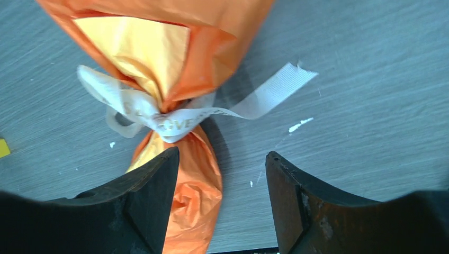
- Do you know how far the fingertips are from the yellow block at x=5, y=152? No need to be exact. Tell me briefly.
- Measured at the fingertips, my distance to the yellow block at x=5, y=152 is 0.38 m.
